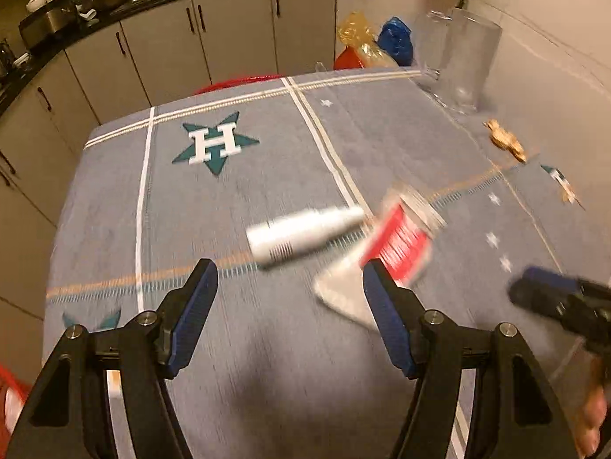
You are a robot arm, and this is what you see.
Determine the distance from the red-and-white wrapper @ (385,252) to the white bottle @ (302,236). Answer in mm. Roughly is fine. Spell it out. Sixty-four millimetres.
Report the depth value at the white bottle @ (302,236). Answer in mm. Roughly is fine. Spell it out. Two hundred four millimetres.
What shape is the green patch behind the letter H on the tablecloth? The green patch is shaped like a five-pointed star.
How far should the jaws open to grab the white bottle @ (302,236)? Answer in mm. Roughly is fine. Spell it out. Thirty-three millimetres.
Now determine: the red-and-white wrapper @ (385,252) or the grey cloth @ (249,172), which is farther from the camera? The grey cloth.
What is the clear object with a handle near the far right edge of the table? A clear pitcher or mug
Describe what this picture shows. A gripper is over a table with a grey cloth, on which lie a white bottle, a red and white packet, a clear handled container and a few small items, with kitchen cabinets behind.
